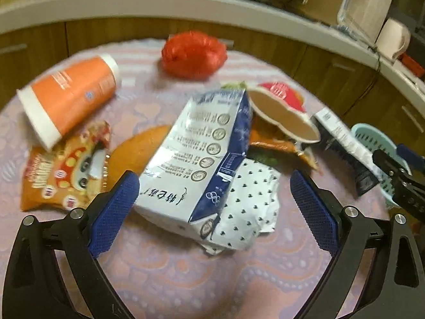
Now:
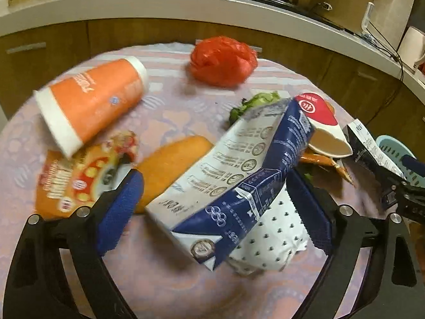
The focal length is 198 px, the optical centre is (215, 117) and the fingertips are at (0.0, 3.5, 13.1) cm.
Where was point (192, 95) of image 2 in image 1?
[163, 88]
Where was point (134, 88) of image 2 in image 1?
[108, 84]
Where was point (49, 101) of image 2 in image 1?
[31, 100]
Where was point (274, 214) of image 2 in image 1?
[238, 196]
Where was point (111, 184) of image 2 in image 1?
[87, 170]
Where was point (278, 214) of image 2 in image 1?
[241, 196]
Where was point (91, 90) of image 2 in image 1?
[68, 87]
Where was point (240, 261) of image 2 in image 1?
[208, 241]
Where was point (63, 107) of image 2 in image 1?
[44, 104]
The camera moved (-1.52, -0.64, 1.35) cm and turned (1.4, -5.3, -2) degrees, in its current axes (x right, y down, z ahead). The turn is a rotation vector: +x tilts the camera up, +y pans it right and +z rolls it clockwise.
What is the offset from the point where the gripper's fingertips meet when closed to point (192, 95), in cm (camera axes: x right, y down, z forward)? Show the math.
Match in image 1: (163, 88)
Lens distortion: small
Without the rotation = (163, 88) rotated by (-1.4, 5.3, 2) degrees = (183, 92)
Disparity in x = 183 - 192 = -9 px, too small to triangulate
Estimated depth ~ 25.6 cm
Right of the camera ~ -3.0 cm
Down from the camera ~ -3.0 cm
Offset = (right, down, depth) - fingertips = (-3.0, -3.0, 25.6) - (0.0, 3.5, 13.1) = (-3.0, -6.5, 12.5) cm
Between the fingers? no
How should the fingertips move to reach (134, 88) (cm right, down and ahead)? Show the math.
Match in image 1: (108, 84)
Lens distortion: too large to triangulate
Estimated depth ~ 18.9 cm
Right of the camera ~ -8.3 cm
Down from the camera ~ -3.0 cm
Offset = (right, down, depth) - fingertips = (-8.3, -3.0, 18.9) - (0.0, 3.5, 13.1) = (-8.3, -6.5, 5.8) cm
Between the fingers? no
